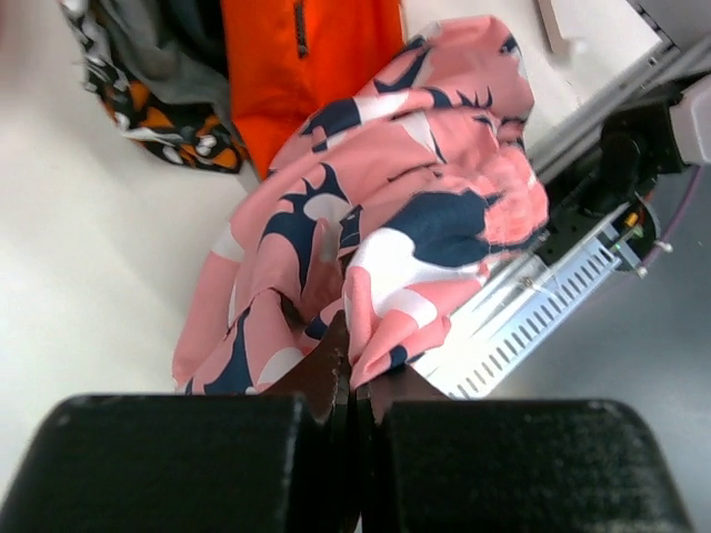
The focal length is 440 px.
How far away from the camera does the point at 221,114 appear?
37.6 centimetres

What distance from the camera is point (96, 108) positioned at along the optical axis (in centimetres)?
41.7

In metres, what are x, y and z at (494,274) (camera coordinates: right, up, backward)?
(0.140, -0.005, -0.448)

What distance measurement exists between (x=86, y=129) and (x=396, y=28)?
32.0cm

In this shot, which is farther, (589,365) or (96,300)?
(589,365)

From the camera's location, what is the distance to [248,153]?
41.4 cm

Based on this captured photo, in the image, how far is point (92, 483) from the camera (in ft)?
0.10

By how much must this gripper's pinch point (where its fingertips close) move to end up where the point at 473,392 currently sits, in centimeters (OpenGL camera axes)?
(11.3, -10.1, -26.9)

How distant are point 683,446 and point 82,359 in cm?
58.8

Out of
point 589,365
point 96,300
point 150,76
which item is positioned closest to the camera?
point 150,76

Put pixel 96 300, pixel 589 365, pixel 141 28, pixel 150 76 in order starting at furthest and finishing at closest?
1. pixel 589 365
2. pixel 96 300
3. pixel 150 76
4. pixel 141 28

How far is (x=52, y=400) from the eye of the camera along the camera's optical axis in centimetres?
36.3

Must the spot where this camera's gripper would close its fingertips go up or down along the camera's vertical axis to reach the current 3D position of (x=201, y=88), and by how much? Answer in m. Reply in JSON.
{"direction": "up", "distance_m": 0.169}

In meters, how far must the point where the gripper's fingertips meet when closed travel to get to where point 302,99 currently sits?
0.27

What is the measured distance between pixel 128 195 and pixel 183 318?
0.13 metres

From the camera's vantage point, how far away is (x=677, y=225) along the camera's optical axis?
49.3 centimetres

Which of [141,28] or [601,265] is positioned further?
[601,265]

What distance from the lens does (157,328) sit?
38.7 centimetres

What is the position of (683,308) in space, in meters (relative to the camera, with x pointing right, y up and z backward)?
(0.358, -0.042, -0.474)

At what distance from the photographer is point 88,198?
400 mm

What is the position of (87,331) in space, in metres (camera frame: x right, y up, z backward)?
(-0.239, -0.054, -0.378)

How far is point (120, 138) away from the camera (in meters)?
0.41

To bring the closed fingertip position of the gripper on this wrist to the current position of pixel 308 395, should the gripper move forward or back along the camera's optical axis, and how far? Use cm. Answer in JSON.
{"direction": "back", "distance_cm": 7.1}

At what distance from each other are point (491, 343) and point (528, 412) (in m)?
0.42

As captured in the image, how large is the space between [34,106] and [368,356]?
18.60 inches

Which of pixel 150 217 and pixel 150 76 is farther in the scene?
pixel 150 217

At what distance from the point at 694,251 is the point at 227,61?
0.53m
